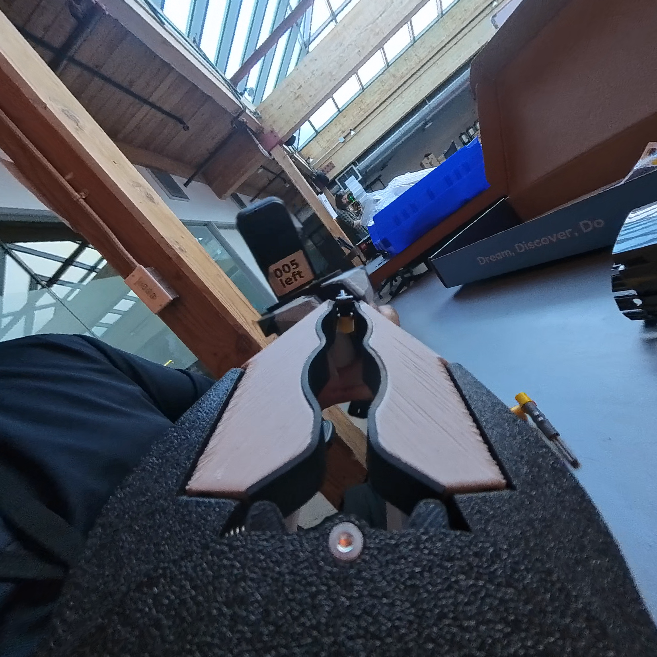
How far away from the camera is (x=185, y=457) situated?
7.0 centimetres

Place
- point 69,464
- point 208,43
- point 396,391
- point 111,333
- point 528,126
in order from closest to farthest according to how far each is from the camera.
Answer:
point 396,391 → point 69,464 → point 528,126 → point 111,333 → point 208,43

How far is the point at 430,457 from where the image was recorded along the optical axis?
0.068 m

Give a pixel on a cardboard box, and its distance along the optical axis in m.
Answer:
(607, 79), 0.420 m

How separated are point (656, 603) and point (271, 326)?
221 millimetres

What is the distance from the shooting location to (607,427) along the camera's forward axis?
0.163 meters

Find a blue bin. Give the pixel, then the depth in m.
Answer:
[429,203], 0.716 m

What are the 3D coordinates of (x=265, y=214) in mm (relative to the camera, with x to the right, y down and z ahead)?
(-51, -95, 275)

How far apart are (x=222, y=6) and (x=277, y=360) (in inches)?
240.89

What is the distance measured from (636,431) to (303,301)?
0.187 metres

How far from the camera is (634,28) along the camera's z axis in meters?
0.387

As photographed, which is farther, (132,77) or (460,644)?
(132,77)

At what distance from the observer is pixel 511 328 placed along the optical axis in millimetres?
308

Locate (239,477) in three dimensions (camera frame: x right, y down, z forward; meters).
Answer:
(-0.018, 0.030, 0.066)

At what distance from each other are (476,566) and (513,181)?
0.672m

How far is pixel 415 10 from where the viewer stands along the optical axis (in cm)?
432.1

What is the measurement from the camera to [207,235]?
4553mm

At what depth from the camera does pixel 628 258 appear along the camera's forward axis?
0.178m

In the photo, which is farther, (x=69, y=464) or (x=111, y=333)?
(x=111, y=333)

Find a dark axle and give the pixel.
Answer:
(542,422)
